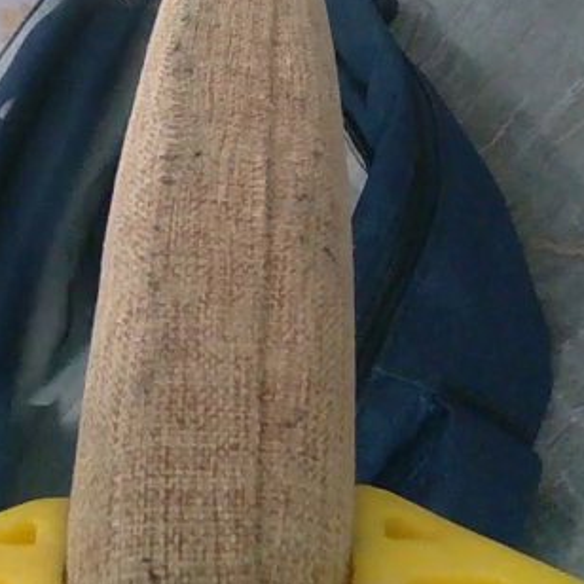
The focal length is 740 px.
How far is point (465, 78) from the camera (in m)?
0.285
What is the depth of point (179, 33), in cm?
8.7
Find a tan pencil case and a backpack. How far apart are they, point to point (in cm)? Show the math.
Tan pencil case: pixel (215, 243), depth: about 7.7 cm
Backpack: pixel (454, 300), depth: about 22.1 cm
Gap in the image plane: about 7.3 cm
Depth gap = 22.1 - 7.7 = 14.4 cm
Distance = sqrt(gap in the image plane^2 + depth gap^2) = sqrt(7.3^2 + 14.4^2) = 16.1 cm
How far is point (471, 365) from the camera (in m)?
0.223
